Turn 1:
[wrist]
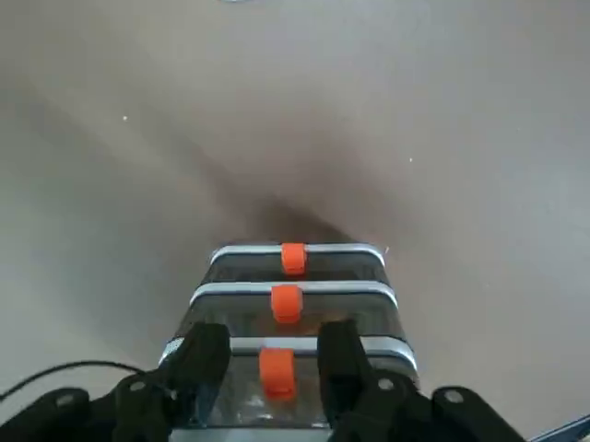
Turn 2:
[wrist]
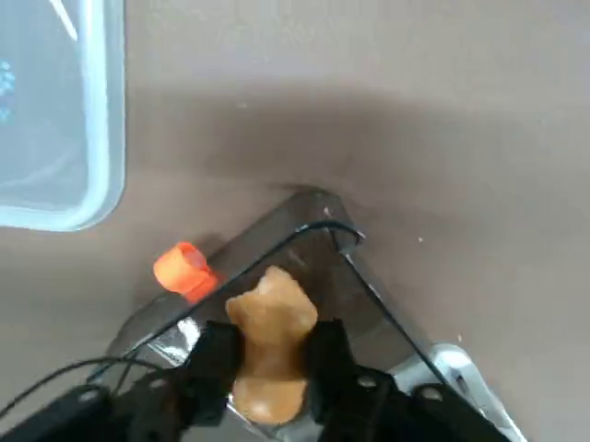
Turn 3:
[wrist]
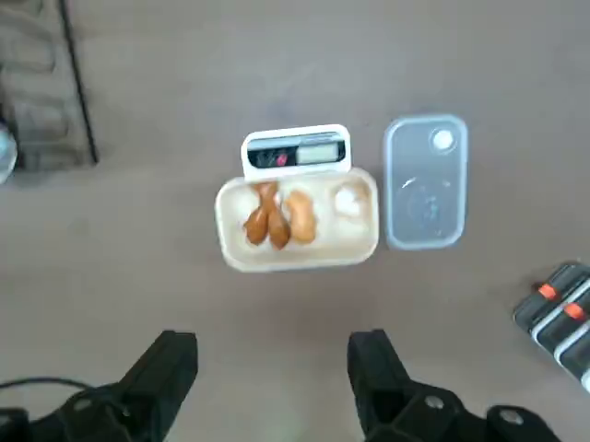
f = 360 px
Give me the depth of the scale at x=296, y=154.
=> It's 49.6cm away.
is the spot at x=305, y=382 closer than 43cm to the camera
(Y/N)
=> N.
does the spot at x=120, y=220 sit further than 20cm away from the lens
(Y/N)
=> Y.
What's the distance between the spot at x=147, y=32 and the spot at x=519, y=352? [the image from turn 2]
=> I get 23.8cm.
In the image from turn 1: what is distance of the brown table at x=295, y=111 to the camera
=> About 22.7cm.
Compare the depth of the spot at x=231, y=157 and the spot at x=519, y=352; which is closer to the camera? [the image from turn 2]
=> The spot at x=231, y=157 sits closer.
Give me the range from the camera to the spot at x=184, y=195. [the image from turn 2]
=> Roughly 15.3cm.
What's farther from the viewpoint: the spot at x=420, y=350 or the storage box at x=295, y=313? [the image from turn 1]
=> The more distant is the spot at x=420, y=350.
